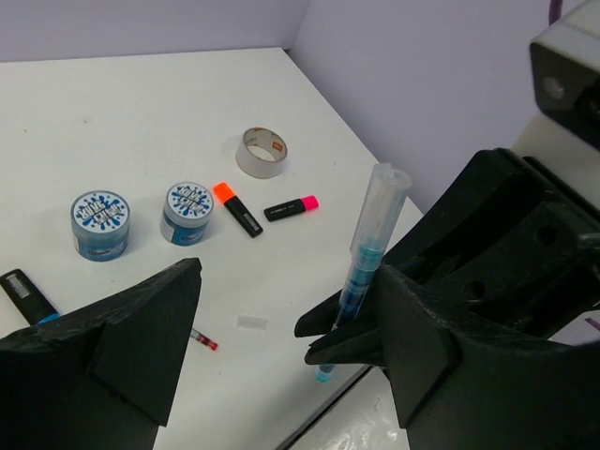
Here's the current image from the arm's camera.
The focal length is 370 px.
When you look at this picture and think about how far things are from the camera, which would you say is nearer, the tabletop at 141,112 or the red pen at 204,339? The red pen.
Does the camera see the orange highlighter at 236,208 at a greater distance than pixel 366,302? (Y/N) Y.
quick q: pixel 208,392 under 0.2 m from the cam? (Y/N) N.
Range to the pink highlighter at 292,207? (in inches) 25.1 in.
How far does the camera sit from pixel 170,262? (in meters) 0.510 m.
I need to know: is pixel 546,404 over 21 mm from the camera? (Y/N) Y.
